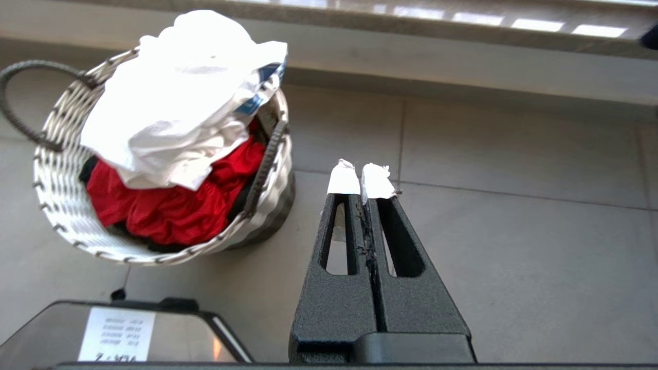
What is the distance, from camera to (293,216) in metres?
0.83

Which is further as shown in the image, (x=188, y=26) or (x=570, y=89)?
(x=570, y=89)

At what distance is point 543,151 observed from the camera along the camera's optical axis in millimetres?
835

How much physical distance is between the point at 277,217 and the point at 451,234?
1.331ft

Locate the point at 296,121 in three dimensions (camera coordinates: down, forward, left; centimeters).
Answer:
(-17.1, 89.0, 8.7)

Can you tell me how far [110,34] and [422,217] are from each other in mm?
890

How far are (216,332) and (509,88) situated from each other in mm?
833

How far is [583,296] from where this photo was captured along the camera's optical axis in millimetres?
747

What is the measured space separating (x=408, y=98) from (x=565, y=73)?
345mm

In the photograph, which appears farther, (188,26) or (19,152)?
(19,152)

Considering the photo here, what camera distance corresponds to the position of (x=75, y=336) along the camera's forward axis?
505 mm

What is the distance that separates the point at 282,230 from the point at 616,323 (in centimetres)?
77.0

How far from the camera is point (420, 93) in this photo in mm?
862

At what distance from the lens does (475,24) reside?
0.63m

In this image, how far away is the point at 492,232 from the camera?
2.582 feet

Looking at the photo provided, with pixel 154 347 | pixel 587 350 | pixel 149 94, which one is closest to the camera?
pixel 149 94

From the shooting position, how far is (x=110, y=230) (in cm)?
52.8

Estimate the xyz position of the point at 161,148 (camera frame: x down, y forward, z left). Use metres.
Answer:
(-0.041, 0.365, 0.182)

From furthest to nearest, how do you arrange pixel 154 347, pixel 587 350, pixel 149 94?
pixel 587 350 → pixel 154 347 → pixel 149 94

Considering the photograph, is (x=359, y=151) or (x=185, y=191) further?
(x=359, y=151)

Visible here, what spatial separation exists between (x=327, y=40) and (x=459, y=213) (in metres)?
0.50

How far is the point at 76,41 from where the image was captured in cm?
87.9

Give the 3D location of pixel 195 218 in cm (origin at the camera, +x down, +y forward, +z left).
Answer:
(4.1, 42.8, 17.0)
